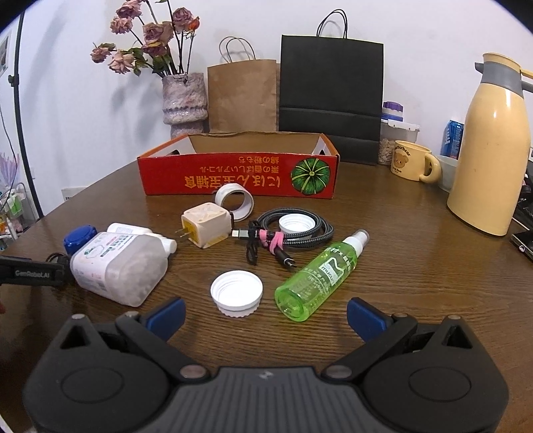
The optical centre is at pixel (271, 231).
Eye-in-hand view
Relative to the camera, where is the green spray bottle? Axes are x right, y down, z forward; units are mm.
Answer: (39, 24, 181)
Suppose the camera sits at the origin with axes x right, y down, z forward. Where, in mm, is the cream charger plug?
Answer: (-63, -14, 252)
